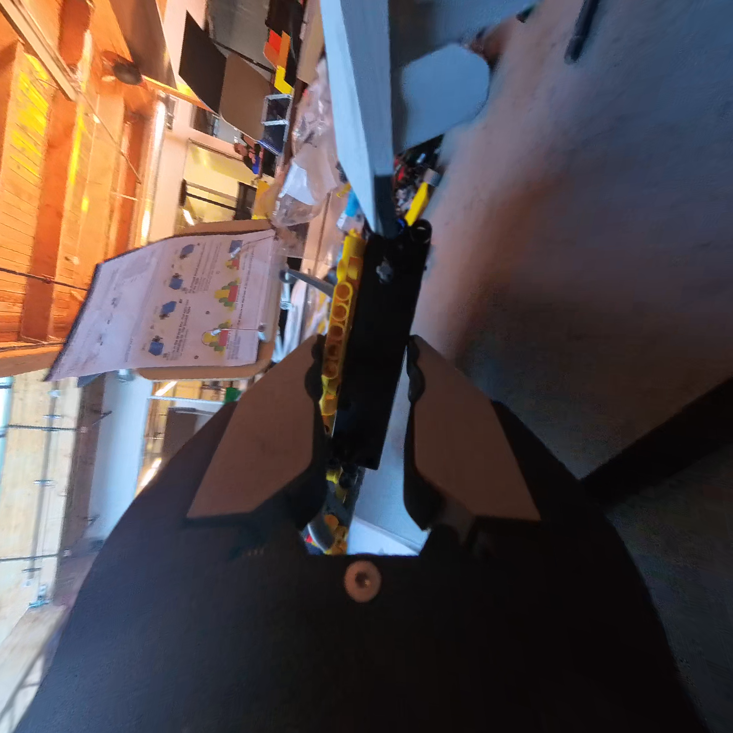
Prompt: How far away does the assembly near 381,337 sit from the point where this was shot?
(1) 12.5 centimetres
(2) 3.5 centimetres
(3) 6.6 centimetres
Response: (1)

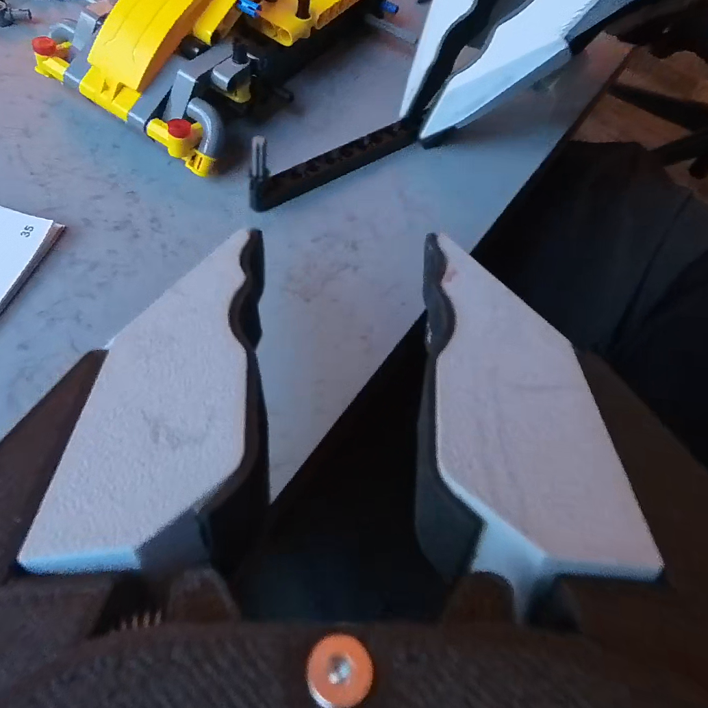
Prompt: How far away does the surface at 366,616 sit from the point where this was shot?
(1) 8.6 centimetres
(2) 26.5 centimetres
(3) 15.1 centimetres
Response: (3)

